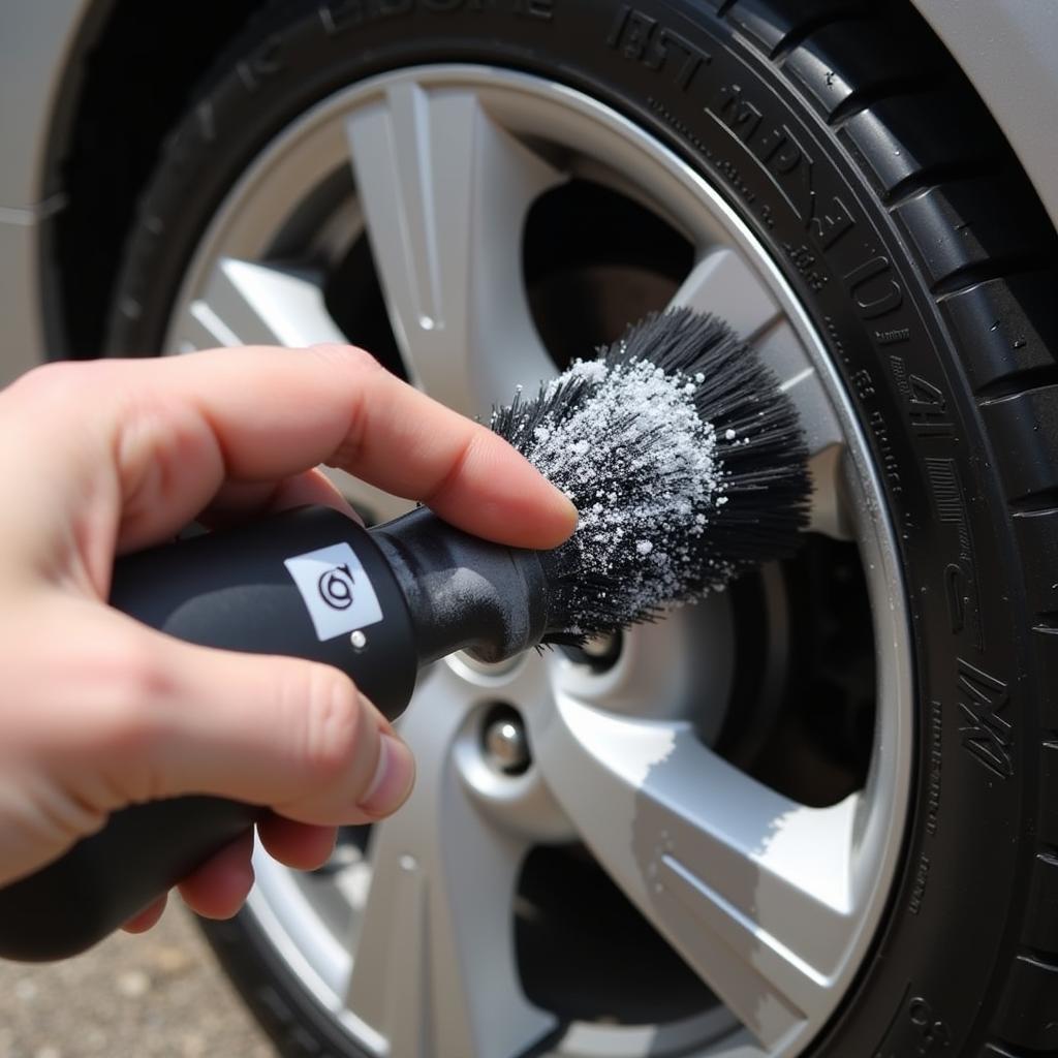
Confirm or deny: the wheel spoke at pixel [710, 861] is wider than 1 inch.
Yes
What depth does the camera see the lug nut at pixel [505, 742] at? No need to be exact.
32 inches
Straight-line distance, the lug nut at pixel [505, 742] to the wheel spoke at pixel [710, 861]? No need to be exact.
5 inches
